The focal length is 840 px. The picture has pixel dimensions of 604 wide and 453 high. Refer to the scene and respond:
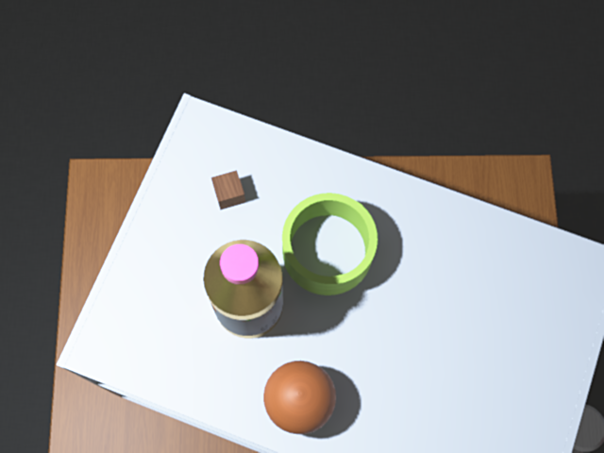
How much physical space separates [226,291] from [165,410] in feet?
0.978

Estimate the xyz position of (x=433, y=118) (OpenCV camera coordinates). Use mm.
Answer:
(293, -241, 1863)

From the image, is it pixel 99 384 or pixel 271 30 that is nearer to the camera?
pixel 99 384

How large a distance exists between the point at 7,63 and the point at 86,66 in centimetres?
17.9

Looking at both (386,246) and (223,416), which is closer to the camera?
(223,416)

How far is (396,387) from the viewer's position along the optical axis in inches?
31.67

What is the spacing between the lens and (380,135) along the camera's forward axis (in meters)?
1.849

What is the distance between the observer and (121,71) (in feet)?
6.190

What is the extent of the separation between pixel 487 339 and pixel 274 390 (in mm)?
222

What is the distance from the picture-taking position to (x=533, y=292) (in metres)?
0.834

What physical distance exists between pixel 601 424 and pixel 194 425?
1.612 ft

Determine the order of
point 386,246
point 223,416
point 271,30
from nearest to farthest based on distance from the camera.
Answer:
1. point 223,416
2. point 386,246
3. point 271,30

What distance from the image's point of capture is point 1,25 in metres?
1.917

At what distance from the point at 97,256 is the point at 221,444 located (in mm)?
304

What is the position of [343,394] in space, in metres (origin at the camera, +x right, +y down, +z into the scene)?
(0.039, 0.161, 0.802)

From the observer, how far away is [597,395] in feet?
5.535

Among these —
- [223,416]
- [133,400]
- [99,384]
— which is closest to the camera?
[223,416]

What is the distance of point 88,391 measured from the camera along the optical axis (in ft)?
3.554

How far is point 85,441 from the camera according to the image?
3.494 feet

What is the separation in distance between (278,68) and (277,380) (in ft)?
4.100

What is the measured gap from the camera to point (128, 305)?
2.705 ft

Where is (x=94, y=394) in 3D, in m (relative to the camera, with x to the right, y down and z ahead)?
(-0.268, 0.217, 1.082)
